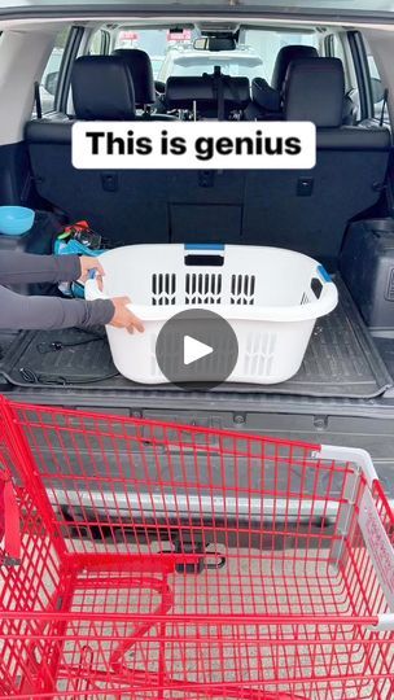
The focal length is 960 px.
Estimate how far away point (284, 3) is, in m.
1.97
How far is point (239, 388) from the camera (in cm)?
224.2
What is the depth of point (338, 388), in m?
2.27
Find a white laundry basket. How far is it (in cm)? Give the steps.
Location: (220, 288)
Opposite edges: (86, 293), (332, 309)
Size in the image = sqrt((332 - 86)^2 + (309 - 293)^2) = 247 px
Real size ≈ 65.0 cm
Distance = focal length * real size / size in the image = 960 * 65.0 / 247 = 252.6 cm
